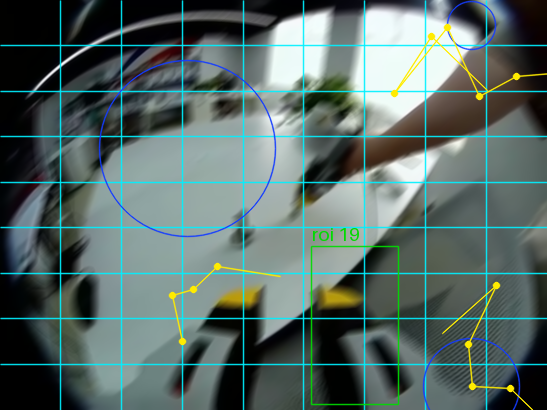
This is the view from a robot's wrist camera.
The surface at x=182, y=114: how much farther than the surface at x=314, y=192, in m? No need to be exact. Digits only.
3.6
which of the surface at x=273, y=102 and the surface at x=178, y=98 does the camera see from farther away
surface at x=273, y=102
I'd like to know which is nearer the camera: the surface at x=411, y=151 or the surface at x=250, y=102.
surface at x=411, y=151
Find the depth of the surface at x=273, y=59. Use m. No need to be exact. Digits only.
3.1
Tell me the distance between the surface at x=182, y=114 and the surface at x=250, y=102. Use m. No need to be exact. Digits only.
2.4
